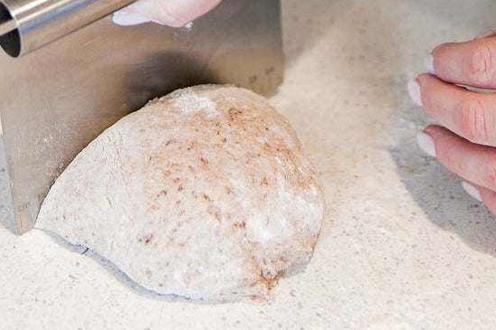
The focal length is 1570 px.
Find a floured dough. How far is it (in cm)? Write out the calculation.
Location: (195, 196)
Opposite edges: (50, 196), (322, 196)
Apparent size = 322 − 50 = 272 px
True size ≈ 11.6 cm
Distance from the camera = focal length × true size / apparent size = 1570 × 11.6 / 272 = 67.0 cm
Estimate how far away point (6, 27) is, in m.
0.642
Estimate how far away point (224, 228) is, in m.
0.656
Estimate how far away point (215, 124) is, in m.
0.684
